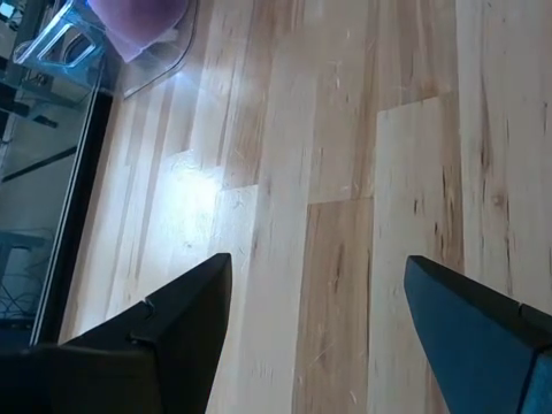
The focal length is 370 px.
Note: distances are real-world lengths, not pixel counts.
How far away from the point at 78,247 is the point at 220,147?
0.815ft

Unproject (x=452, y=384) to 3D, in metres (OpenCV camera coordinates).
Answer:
(0.039, 0.040, 0.080)

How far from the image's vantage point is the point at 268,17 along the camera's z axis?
312 millimetres

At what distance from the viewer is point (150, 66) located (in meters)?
0.433

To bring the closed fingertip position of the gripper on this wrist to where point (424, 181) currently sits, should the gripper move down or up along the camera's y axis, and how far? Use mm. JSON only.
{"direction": "up", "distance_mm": 33}

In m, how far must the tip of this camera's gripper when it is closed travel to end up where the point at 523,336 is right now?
0.055

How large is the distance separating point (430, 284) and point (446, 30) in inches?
6.63

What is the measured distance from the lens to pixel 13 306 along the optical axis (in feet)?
8.939

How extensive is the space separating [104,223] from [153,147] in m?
0.106

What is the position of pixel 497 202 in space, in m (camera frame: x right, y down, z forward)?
(0.099, -0.002, 0.160)

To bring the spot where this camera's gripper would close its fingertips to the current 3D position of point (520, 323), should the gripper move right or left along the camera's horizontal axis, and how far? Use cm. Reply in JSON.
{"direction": "right", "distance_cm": 2.9}

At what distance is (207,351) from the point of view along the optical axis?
8.4 cm

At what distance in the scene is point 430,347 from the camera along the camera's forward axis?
0.090 meters

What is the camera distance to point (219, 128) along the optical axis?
0.318 m

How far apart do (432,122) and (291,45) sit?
0.456 feet

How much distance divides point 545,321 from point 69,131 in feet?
11.563

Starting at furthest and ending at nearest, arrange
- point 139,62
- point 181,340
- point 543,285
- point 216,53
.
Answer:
1. point 139,62
2. point 216,53
3. point 543,285
4. point 181,340

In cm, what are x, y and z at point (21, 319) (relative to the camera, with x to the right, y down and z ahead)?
(-176.2, 77.8, 263.0)

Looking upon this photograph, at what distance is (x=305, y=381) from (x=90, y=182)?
37.8cm

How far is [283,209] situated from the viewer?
244 millimetres

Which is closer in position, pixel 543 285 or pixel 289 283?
pixel 543 285

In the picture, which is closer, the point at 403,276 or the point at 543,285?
the point at 543,285

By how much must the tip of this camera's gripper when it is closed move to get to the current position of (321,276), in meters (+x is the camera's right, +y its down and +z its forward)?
(0.011, 0.020, 0.103)

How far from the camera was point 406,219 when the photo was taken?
18.6 cm

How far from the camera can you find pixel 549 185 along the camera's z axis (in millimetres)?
149

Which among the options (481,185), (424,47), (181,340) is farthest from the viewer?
(424,47)

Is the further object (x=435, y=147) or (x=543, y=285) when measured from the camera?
(x=435, y=147)
